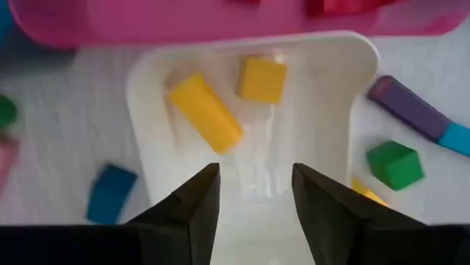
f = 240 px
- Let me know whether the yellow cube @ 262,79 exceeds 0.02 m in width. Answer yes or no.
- yes
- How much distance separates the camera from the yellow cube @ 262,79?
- 0.177 m
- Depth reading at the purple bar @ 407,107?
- 0.208 m
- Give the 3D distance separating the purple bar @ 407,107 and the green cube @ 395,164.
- 0.052 m
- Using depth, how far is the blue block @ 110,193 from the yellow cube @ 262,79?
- 0.158 m
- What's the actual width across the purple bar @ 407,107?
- 0.023 m
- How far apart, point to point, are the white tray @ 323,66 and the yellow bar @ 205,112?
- 0.107 m
